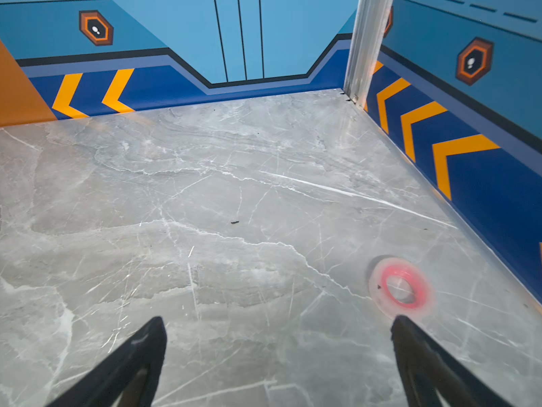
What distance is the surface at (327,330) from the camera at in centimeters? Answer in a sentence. Its depth is about 18.1 cm.
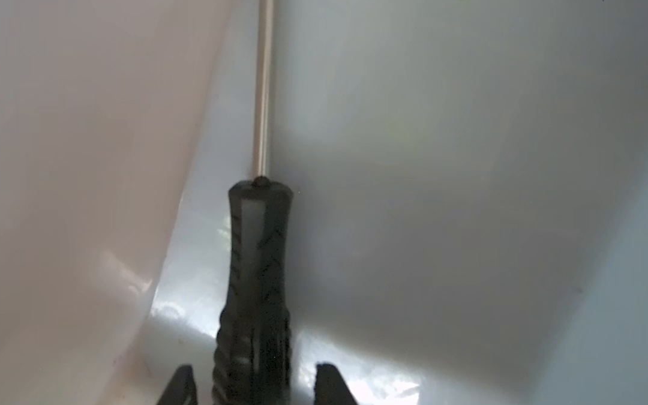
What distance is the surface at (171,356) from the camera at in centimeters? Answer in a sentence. Its depth is about 12.3 cm.
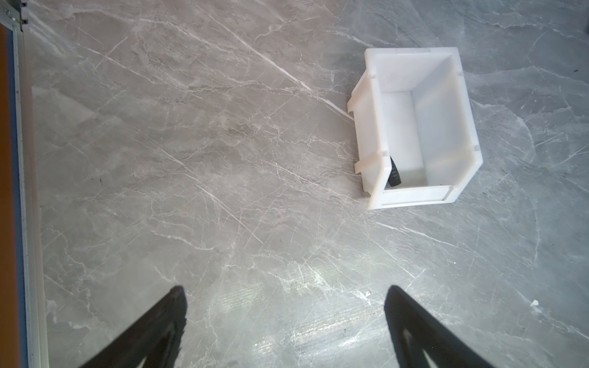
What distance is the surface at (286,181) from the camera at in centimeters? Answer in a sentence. Its depth is about 29.7 cm.
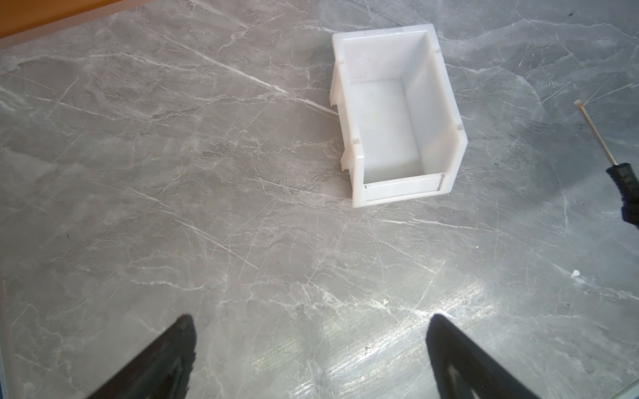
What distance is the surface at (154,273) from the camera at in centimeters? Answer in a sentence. Its depth is about 28.4 cm.
